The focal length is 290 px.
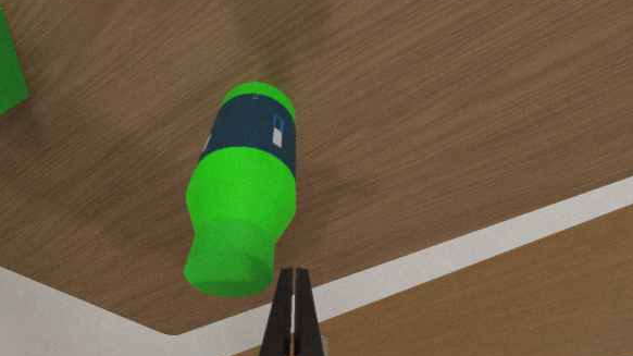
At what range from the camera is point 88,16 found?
0.144 m

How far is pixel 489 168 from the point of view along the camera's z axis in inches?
8.84

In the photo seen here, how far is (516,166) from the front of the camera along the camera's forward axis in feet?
0.737

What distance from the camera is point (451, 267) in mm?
313

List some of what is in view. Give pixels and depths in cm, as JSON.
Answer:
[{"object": "bottle", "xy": [243, 192], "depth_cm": 10.8}]

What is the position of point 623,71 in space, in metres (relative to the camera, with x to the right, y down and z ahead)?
(0.185, -0.064, 0.180)

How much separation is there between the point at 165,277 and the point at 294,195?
0.789 ft

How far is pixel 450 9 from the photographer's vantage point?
15.3 centimetres

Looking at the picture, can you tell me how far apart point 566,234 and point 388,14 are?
75.12 inches

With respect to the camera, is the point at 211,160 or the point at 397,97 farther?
the point at 397,97

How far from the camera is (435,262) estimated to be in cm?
30.6

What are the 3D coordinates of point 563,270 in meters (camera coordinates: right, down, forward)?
(1.480, 0.554, 1.774)

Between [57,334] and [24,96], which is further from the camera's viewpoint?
[57,334]

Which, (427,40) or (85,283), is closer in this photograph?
(427,40)

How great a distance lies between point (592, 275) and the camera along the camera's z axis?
6.023 ft

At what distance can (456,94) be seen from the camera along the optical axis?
18.3 cm

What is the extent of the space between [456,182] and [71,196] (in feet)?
0.967

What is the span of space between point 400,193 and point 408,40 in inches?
4.56
